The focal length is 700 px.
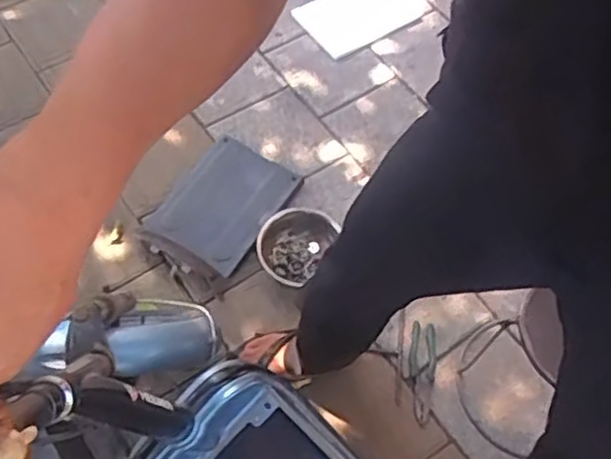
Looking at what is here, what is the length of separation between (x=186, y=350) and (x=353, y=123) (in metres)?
0.81

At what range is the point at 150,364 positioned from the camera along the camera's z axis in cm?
104.2

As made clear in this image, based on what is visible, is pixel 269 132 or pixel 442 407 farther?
pixel 269 132

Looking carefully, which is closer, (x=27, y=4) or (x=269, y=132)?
(x=269, y=132)

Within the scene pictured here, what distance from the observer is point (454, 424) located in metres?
1.32

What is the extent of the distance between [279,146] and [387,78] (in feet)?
1.13

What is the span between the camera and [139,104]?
1.310 feet

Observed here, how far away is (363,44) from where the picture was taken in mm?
1786

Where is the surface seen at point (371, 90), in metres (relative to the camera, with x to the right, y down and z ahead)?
(0.162, -0.342, 1.713)

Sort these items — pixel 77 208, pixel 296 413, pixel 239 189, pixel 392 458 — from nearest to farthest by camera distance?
pixel 77 208 → pixel 296 413 → pixel 392 458 → pixel 239 189

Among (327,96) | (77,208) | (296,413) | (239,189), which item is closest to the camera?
(77,208)

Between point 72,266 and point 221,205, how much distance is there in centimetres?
112.6

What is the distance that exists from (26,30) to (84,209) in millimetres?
1570

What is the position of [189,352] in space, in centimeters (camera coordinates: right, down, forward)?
(-18.0, 19.1, 108.2)

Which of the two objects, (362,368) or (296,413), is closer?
(296,413)

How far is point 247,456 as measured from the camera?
39.95 inches

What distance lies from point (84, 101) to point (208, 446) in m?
0.73

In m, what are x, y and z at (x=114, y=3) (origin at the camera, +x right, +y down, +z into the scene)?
(-0.114, -0.135, 0.417)

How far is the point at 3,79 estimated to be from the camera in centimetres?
166.9

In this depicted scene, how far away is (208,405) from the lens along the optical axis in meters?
0.97

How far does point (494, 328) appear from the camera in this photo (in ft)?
4.62

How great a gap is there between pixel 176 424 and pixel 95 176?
61.2 centimetres

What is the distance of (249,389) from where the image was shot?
1.02 metres
